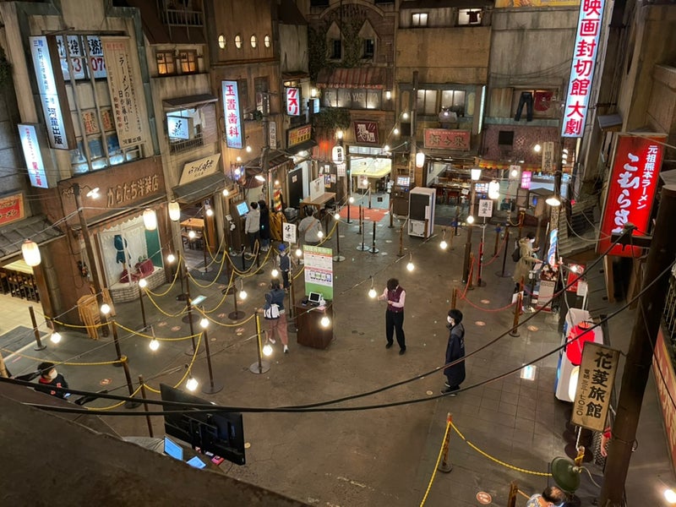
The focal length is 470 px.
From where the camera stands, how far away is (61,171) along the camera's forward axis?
1365 cm

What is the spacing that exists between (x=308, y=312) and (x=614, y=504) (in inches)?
336

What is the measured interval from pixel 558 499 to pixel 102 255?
1482 cm

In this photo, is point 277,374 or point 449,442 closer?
point 449,442

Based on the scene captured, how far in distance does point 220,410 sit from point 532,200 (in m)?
23.1

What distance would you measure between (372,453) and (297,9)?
74.9ft

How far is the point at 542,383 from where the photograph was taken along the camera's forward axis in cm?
1229

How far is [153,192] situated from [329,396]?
10314mm

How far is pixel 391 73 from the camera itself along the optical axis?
25109 mm

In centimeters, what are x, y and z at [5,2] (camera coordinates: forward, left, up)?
(1197, 841, 634)

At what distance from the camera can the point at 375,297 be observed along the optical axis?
16.6m

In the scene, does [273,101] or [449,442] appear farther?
[273,101]

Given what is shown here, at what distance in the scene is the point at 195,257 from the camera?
69.7 feet

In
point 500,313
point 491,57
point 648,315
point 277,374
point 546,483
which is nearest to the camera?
point 648,315

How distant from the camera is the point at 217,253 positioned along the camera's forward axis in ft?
65.6

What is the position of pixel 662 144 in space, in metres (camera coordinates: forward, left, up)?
(8.38, -5.75, 1.94)

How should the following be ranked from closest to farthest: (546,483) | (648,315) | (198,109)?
(648,315), (546,483), (198,109)

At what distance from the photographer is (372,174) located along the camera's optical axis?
3075cm

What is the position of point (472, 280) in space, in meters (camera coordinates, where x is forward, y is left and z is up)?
(18.20, -5.18, -1.02)

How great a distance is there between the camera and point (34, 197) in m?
13.6

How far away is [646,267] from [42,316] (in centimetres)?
1724

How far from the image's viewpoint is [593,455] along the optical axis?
9.74m

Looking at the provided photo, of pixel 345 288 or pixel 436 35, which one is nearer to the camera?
pixel 345 288
